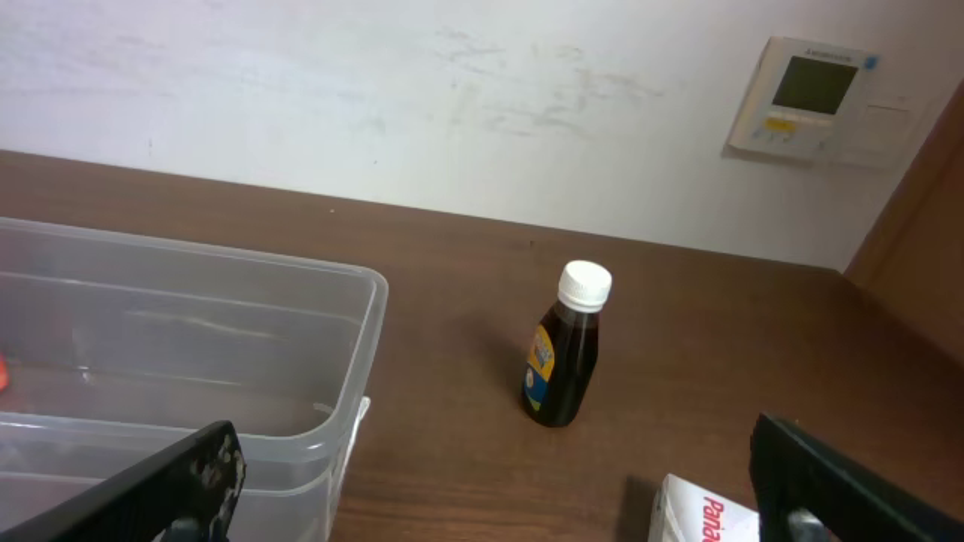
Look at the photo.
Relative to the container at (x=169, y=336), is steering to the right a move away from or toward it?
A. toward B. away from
B
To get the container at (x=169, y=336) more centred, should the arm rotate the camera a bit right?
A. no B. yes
A
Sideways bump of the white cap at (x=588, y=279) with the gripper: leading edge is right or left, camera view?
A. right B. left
A
